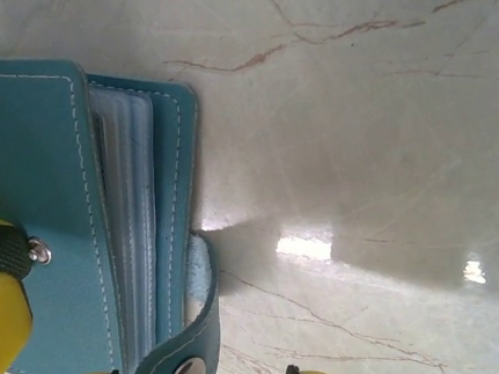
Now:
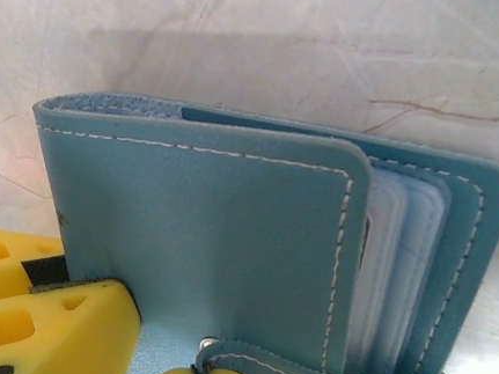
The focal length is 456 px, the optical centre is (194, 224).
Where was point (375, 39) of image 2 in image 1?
[161, 20]
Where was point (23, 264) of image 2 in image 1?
moved
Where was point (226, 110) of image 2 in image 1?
hidden
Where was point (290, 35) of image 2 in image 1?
[112, 19]
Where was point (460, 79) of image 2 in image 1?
[210, 44]
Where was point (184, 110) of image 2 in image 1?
hidden
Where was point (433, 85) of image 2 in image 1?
[197, 49]
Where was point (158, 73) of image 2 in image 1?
[32, 49]
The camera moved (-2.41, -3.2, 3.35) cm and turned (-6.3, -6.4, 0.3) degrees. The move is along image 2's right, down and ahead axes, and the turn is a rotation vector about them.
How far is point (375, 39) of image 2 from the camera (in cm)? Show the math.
In image 1: (161, 20)
Lens distortion: small
With the camera's turn undone = (161, 20) rotated by (6.3, 6.4, -0.3) degrees = (210, -43)
Disparity in x = 210 - 375 = -165 px
Pixels from centre = 210 - 194 = 16 px
Depth = (focal length * move right - pixels from centre * move ahead) / disparity = (456 * (-2.41) - 16 * 3.35) / (-165) = (-1098.96 - 53.6) / (-165) = -1152.56 / (-165) = 7.0 cm
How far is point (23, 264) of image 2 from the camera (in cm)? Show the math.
In image 1: it moved, so can't triangulate
Depth by eye: about 10.5 cm
